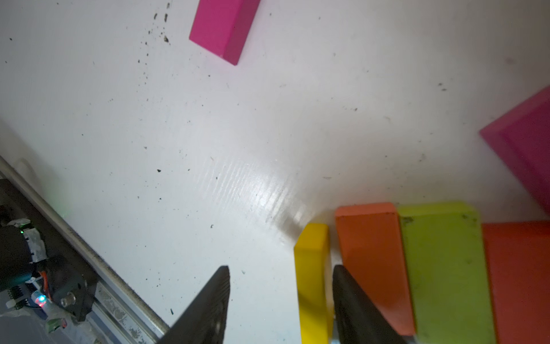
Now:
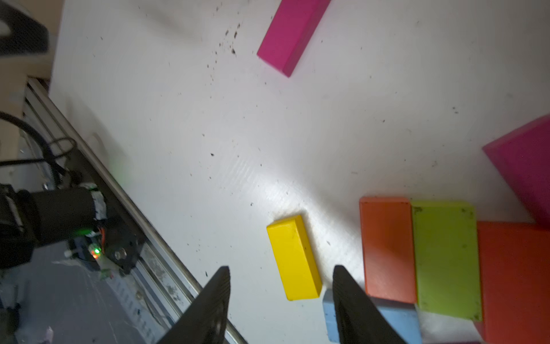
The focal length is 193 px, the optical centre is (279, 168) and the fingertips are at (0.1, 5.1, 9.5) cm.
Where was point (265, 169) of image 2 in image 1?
[222, 182]
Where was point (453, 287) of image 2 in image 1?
[459, 312]
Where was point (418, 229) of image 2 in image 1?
[410, 245]
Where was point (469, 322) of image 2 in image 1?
out of view
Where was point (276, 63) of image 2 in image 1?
[215, 47]
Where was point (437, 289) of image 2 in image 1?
[440, 317]
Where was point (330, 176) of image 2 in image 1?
[299, 185]
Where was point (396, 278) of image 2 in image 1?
[388, 308]
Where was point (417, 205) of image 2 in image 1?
[406, 215]
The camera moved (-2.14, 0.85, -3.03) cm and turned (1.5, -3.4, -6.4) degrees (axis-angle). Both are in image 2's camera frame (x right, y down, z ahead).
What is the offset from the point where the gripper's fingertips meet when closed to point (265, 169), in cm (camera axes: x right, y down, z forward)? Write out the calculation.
Match in image 1: (222, 182)
Lens distortion: small
With the camera's turn undone = (222, 182) rotated by (-1.5, 3.4, 6.4) degrees = (233, 181)
Disparity in x = 233 - 265 = -32 px
Pixels from centre = 233 - 279 = -46 px
Depth = (focal length · move right - pixels from centre · move ahead) / disparity = (193 · (-2.14) - (-46) · (-3.03)) / (-32) = (-413.02 - 139.38) / (-32) = -552.4 / (-32) = 17.3 cm
Right of the camera = (x - centre x) · depth / focal length = (265 - 279) · 17.3 / 193 = -1.3 cm
Down from the camera = (y - centre y) · depth / focal length = (169 - 168) · 17.3 / 193 = 0.1 cm
From the fingertips = (right, down, depth) - fingertips = (-1.3, 0.1, 17.3) - (0.1, 5.1, 9.5) = (-1.4, -5.0, 7.8) cm
Is that point where the fingertips would close? no
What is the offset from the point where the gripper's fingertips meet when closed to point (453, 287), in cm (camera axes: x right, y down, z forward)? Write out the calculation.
Match in image 1: (459, 312)
Lens distortion: small
With the camera's turn undone = (459, 312) rotated by (-1.5, 3.4, 6.4) degrees = (467, 350)
Disparity in y = 350 - 287 = 63 px
Pixels from centre = 350 - 168 = 182 px
Depth = (focal length · move down - pixels from centre · move ahead) / disparity = (193 · 0.85 - 182 · (-3.03)) / 63 = (164.05 - (-551.46)) / 63 = 715.51 / 63 = 11.4 cm
Right of the camera ≈ 10.3 cm
Down from the camera ≈ 6.6 cm
From the fingertips = (right, down, depth) - fingertips = (10.3, 6.6, 11.4) - (0.1, 5.1, 9.5) = (10.2, 1.5, 1.9) cm
Is that point where the fingertips would close? no
